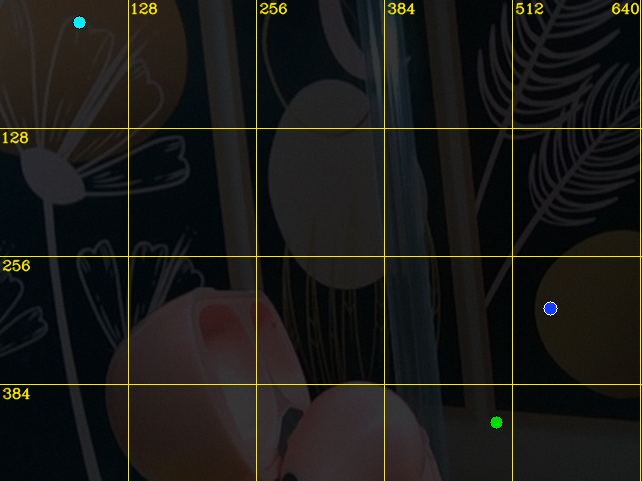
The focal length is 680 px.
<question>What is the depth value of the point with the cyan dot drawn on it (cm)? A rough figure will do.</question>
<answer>59</answer>
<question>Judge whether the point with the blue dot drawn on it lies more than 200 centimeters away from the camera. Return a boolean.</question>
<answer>False</answer>
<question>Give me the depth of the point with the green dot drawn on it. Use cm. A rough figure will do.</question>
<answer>81</answer>
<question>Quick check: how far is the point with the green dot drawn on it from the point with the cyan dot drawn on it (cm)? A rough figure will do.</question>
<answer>63</answer>
